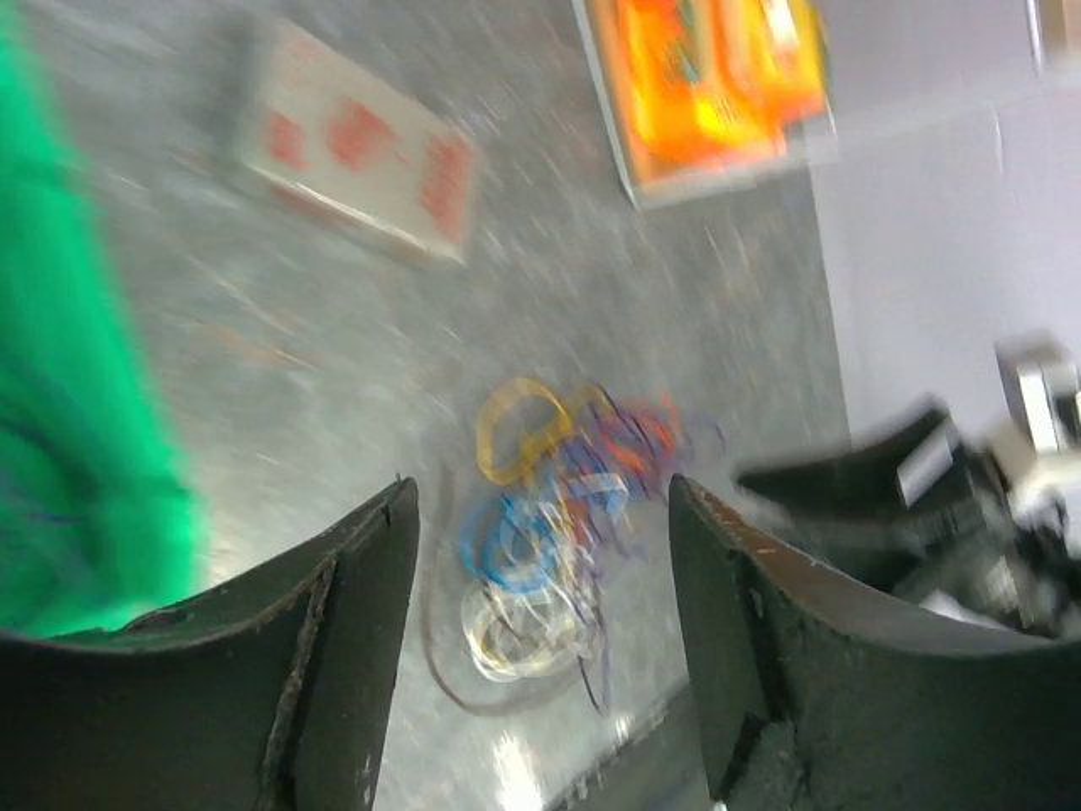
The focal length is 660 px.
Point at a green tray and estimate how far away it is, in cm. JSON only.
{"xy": [98, 522], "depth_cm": 21.4}
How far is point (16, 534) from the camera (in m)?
0.218
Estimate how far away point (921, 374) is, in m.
0.725
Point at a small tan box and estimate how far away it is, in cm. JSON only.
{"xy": [347, 147], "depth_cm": 29.0}
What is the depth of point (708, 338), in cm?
54.6
